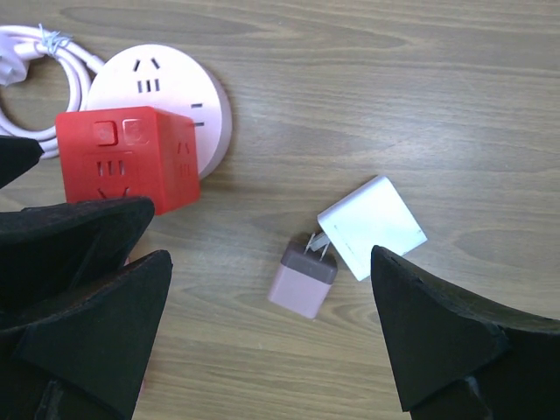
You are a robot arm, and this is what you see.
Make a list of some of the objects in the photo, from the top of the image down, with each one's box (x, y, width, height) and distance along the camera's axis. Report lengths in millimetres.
1. white round power strip: [86, 45, 146, 133]; 235 mm
2. white square charger: [311, 176, 116, 105]; 234 mm
3. purple plug adapter: [268, 242, 70, 76]; 251 mm

